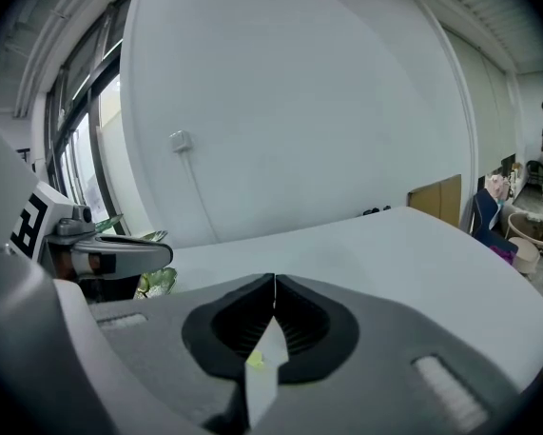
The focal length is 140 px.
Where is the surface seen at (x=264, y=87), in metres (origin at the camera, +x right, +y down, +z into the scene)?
(-0.029, -0.544, 0.465)

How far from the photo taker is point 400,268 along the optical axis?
0.760 ft

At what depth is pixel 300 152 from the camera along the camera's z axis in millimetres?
560

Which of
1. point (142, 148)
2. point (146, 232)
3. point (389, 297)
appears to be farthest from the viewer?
point (146, 232)

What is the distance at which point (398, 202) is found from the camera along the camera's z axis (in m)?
0.611

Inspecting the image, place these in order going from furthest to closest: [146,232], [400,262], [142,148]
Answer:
[146,232] > [142,148] > [400,262]

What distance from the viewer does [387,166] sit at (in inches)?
21.79

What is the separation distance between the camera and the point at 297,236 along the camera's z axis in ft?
1.639

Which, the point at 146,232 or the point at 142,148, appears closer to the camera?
the point at 142,148

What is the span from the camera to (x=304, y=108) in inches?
19.38

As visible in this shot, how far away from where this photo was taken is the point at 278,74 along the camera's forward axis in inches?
17.36

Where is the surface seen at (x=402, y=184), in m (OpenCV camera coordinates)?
(0.681, -0.159, 0.578)

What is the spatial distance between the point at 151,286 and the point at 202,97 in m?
0.765

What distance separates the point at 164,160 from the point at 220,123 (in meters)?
0.338

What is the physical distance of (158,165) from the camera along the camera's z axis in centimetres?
59.2

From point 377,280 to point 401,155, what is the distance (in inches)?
26.76

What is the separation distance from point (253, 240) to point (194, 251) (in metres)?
0.286

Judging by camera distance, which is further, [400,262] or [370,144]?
[370,144]

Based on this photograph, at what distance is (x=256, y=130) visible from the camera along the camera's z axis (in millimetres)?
535

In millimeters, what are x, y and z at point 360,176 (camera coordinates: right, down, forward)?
(411, -182, 580)

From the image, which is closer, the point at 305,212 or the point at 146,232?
the point at 305,212

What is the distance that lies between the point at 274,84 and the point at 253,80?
0.304ft

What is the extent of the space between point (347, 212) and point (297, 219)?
0.809 feet
